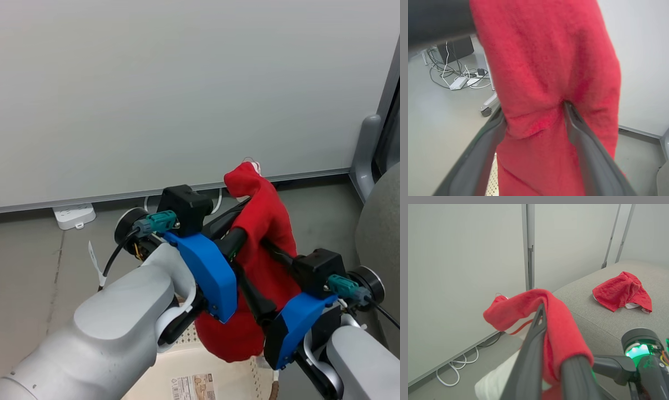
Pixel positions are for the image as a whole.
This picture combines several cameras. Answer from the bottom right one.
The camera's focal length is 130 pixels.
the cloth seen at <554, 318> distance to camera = 0.081 metres.
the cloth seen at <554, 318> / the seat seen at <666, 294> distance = 0.717 metres.
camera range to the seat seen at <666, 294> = 0.523 metres.
